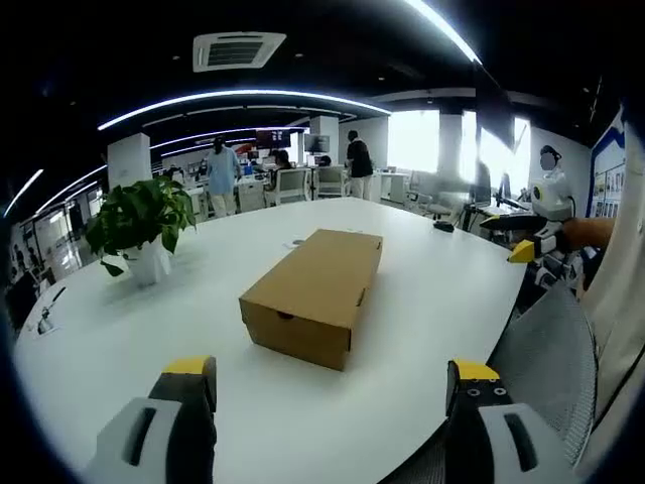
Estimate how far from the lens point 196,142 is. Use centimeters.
470.6 centimeters
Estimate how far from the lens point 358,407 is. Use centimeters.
21.8 centimeters
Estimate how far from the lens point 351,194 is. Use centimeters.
357.7 centimeters
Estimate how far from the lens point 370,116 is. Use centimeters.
489.4 centimeters
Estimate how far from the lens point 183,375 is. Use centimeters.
7.0 centimeters
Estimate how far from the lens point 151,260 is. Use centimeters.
41.8 centimeters
